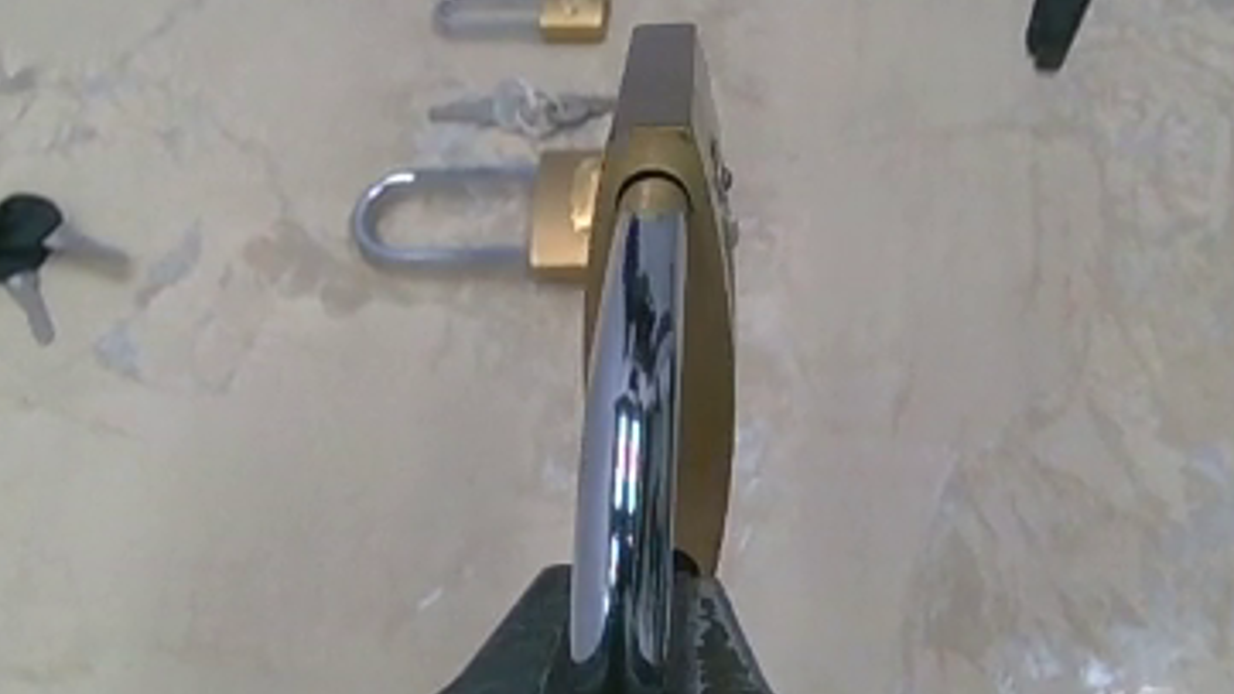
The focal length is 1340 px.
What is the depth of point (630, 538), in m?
0.120
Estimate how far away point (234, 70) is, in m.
0.557
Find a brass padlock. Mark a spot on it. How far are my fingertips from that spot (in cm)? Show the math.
Where the fingertips would meet: pixel (631, 604), depth ≈ 14.8 cm
Brass padlock: pixel (565, 11), depth ≈ 55.1 cm
Ahead = object depth - fingertip depth = 55.1 - 14.8 = 40.3 cm
Right of the fingertips ≈ -5.0 cm
Down from the fingertips ≈ -17.8 cm
Distance = √(ahead² + right² + down²) = √(40.3² + (-5.0)² + (-17.8)²) = 44.3 cm
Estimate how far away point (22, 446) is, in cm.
45.3
